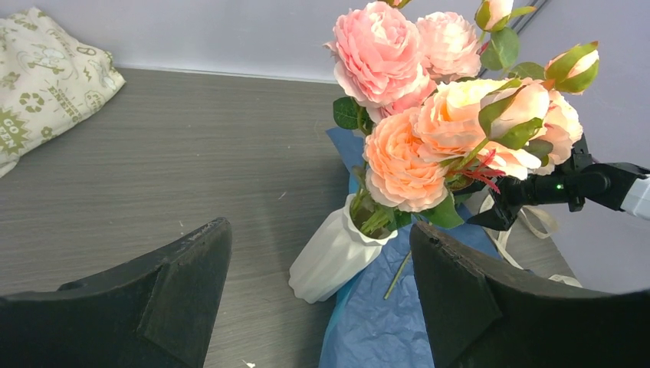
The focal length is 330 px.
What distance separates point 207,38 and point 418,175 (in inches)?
25.80

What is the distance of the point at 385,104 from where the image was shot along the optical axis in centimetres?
24.8

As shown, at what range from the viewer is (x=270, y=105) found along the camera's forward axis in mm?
755

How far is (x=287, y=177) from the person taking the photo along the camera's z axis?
66.4 cm

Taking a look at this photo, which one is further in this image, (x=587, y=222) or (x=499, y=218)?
(x=587, y=222)

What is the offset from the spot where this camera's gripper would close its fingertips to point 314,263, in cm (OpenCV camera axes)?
(-1.2, 8.5, 29.5)

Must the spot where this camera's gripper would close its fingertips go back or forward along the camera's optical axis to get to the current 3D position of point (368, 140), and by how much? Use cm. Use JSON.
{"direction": "forward", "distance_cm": 8.0}

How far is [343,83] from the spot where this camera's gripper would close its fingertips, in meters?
0.126

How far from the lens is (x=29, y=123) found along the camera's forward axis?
495 millimetres

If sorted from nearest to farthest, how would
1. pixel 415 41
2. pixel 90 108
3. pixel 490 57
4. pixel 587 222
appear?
pixel 415 41, pixel 490 57, pixel 90 108, pixel 587 222

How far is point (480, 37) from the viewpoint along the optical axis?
28.4cm

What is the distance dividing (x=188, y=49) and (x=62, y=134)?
29.8cm

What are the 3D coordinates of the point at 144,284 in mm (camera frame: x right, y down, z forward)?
(-43, 24, 78)

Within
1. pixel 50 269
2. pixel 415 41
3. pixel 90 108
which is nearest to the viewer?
pixel 415 41

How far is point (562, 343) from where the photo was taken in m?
0.056

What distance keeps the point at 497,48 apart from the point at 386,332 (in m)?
0.460

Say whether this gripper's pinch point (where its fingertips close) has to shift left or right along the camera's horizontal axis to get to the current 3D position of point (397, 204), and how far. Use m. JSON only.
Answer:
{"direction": "right", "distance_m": 0.052}

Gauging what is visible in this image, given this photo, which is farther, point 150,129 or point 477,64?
point 150,129

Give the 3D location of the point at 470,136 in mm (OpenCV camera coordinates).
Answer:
(76, -26, 173)

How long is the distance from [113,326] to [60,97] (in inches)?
24.82

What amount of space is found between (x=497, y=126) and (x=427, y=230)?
0.068m

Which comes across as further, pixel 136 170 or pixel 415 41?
pixel 136 170

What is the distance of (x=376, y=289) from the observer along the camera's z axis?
1.946 ft

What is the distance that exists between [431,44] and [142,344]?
289 millimetres

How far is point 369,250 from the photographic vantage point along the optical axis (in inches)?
15.13

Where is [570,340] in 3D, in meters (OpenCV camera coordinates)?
(0.041, 0.025, 0.054)

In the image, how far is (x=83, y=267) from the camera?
46.3 centimetres
